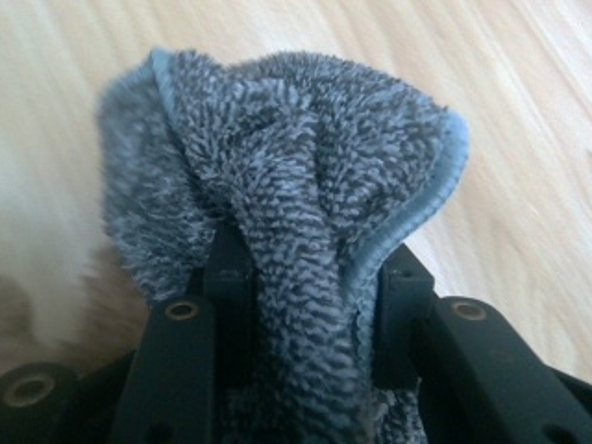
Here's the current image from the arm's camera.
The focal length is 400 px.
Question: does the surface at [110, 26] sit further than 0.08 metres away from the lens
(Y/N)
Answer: Y

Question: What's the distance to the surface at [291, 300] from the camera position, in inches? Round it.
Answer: Approx. 3 inches

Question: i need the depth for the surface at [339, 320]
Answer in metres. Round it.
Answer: Approx. 0.08 metres

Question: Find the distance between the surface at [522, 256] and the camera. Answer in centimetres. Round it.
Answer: Approx. 18 centimetres

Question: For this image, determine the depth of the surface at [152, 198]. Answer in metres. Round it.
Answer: Approx. 0.11 metres

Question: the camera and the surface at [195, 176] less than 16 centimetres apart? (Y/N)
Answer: Y

